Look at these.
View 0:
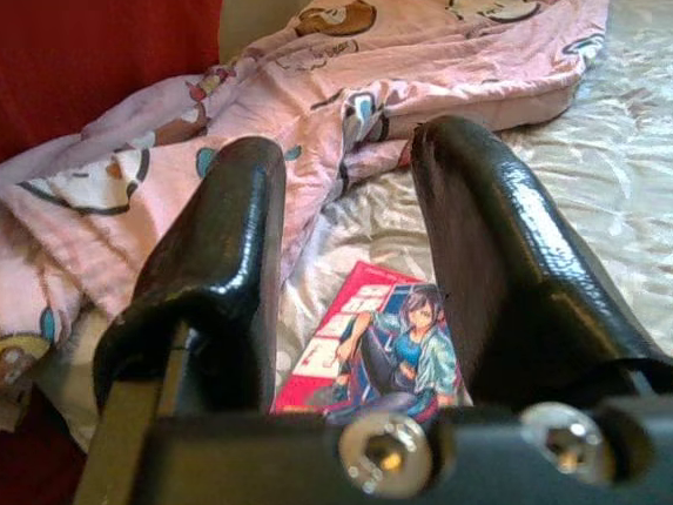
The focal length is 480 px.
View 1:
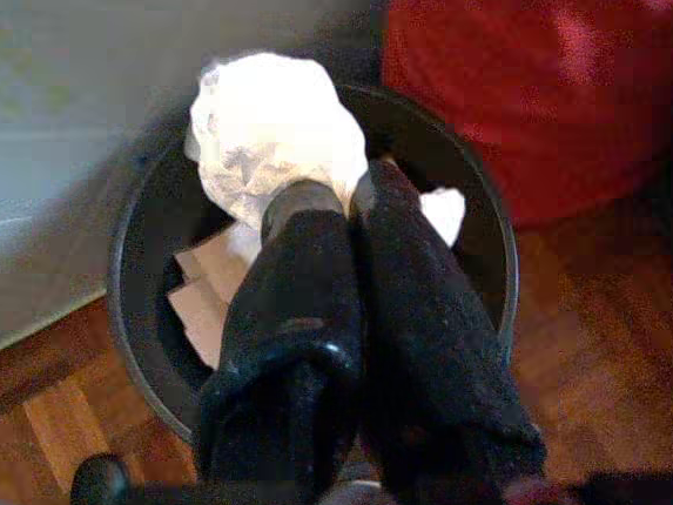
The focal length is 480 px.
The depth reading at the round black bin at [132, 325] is 31.3 centimeters.
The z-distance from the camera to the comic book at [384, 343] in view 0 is 45.0 centimeters.
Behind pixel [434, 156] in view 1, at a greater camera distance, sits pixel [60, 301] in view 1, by 16.4 centimeters.
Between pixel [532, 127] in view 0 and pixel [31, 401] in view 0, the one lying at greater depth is pixel [532, 127] in view 0.
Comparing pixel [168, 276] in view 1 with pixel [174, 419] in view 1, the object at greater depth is pixel [168, 276] in view 1.
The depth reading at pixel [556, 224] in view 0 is 6.7 centimeters.
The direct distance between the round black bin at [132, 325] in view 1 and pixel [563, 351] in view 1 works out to 51.5 centimeters.
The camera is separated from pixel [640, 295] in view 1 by 60.8 centimeters.
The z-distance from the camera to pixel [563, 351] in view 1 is 59.9 centimeters.
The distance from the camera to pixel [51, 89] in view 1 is 25.7 centimeters.
